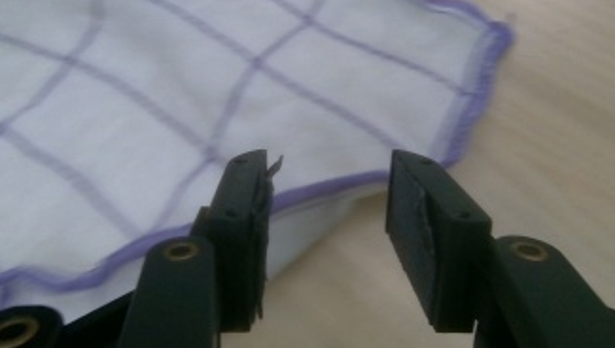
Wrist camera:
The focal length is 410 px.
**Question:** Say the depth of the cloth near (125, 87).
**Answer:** 19.4 cm

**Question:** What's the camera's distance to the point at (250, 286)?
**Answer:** 7.7 cm

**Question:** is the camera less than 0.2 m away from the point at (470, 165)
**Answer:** Yep

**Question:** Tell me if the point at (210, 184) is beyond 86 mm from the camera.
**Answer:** Yep

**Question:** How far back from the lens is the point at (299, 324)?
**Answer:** 15.4 cm

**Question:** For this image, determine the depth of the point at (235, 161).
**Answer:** 9.9 cm

